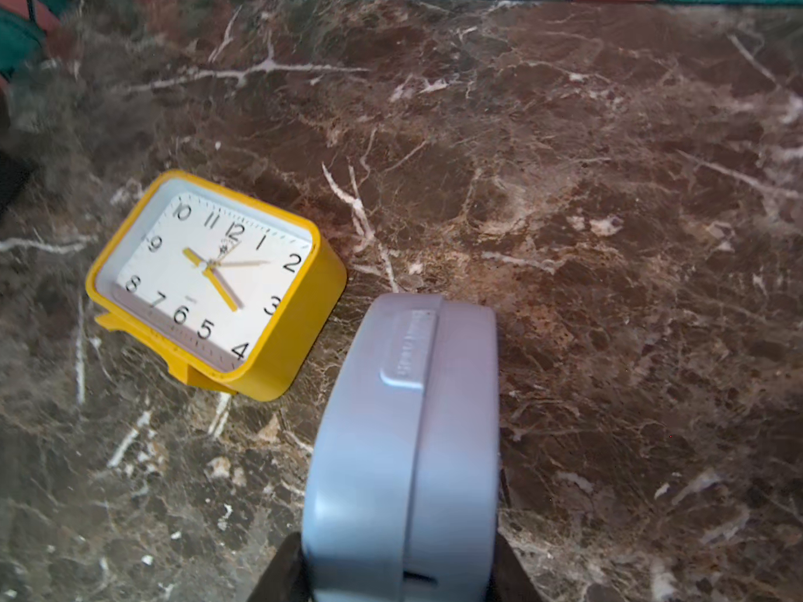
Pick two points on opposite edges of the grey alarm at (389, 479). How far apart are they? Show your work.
Physical size ≈ 3.7 cm
Edges: (308, 475), (499, 486)
Size in the image = √((499 − 308)² + (486 − 475)²) = 191 px
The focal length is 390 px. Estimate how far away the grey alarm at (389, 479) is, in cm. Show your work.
Distance = focal length × physical size ÷ size in the image = 390 × 3.7 ÷ 191 = 7.6 cm
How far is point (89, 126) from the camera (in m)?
0.387
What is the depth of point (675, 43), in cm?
25.6
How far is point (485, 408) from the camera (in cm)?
8.3
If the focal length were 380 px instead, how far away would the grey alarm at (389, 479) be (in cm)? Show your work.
Distance = focal length × physical size ÷ size in the image = 380 × 3.7 ÷ 191 = 7.4 cm
